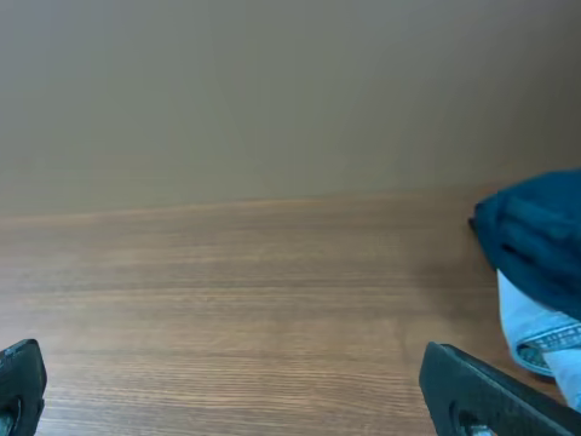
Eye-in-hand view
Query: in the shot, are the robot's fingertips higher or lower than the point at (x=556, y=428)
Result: higher
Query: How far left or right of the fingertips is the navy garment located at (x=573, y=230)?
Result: right by 22.9 cm
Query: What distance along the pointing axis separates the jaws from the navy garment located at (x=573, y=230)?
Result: 17.1 cm
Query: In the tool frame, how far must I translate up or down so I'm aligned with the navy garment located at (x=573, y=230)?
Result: down by 5.0 cm
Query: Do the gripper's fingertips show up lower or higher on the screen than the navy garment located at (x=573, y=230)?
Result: lower
